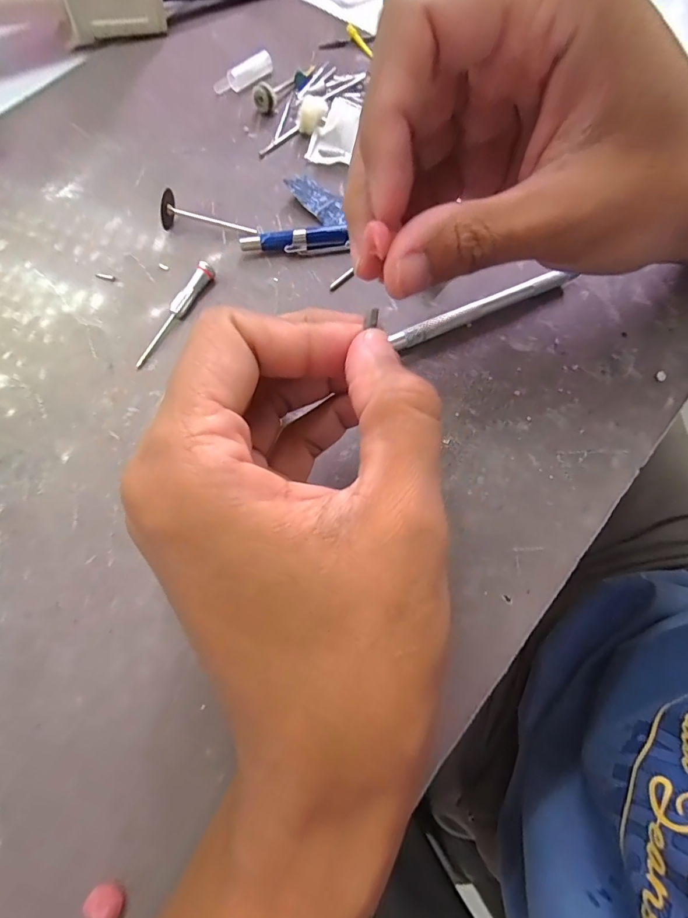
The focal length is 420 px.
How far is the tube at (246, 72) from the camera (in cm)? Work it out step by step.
Edge pixels: (215, 92), (271, 59)
Real size across the view ≈ 4.0 cm
Size in pixels = √((271 − 215)² + (92 − 59)²) = 65 px
Depth = focal length × real size / size in pixels = 420 × 4.0 / 65 = 25.8 cm
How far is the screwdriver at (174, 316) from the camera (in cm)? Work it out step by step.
Edge pixels: (211, 265), (137, 369)
Real size across the view ≈ 6.0 cm
Size in pixels = √((211 − 137)² + (369 − 265)²) = 128 px
Depth = focal length × real size / size in pixels = 420 × 6.0 / 128 = 19.7 cm
